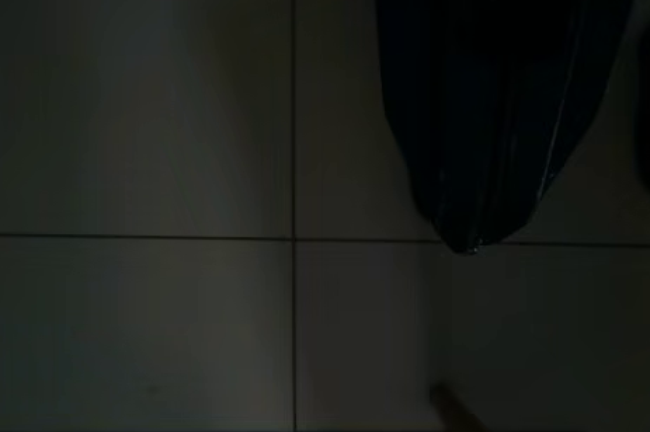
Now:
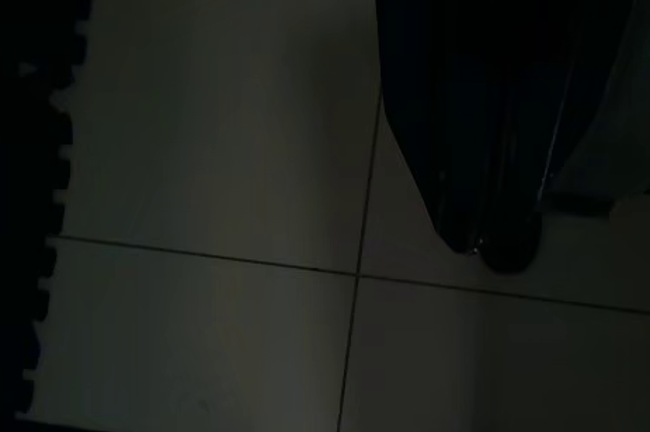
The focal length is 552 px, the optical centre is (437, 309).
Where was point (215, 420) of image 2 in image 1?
[165, 406]
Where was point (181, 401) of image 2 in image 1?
[126, 392]
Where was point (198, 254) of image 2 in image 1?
[121, 237]
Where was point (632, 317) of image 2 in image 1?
[568, 250]
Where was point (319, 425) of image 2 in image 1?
[274, 396]
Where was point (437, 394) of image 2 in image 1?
[389, 349]
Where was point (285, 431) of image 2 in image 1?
[240, 406]
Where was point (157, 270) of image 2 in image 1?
[79, 258]
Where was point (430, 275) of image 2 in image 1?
[367, 231]
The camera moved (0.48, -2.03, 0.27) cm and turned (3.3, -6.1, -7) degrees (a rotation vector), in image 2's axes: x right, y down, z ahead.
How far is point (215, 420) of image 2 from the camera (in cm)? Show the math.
Same point in image 1: (165, 406)
Lens distortion: small
With the camera's turn undone = (165, 406) rotated by (-3.3, 6.1, 7) degrees = (221, 404)
Shift in y = 404 − 420 = -16 px
Pixels from centre = 404 − 309 = 95 px
Depth = (focal length × move down − pixels from centre × move ahead) ÷ shift = (552 × (-2.03) − 95 × 0.27) ÷ (-16) = (-1120.56 − 25.65) ÷ (-16) = -1146.21 ÷ (-16) = 71.6 cm
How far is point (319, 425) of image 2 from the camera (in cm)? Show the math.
Same point in image 1: (274, 396)
Lens distortion: small
With the camera's turn undone = (274, 396) rotated by (-3.3, 6.1, 7) degrees = (324, 409)
Shift in y = 409 − 425 = -16 px
Pixels from centre = 409 − 309 = 100 px
Depth = (focal length × move down − pixels from centre × move ahead) ÷ shift = (552 × (-2.03) − 100 × 0.27) ÷ (-16) = (-1120.56 − 27) ÷ (-16) = -1147.56 ÷ (-16) = 71.7 cm
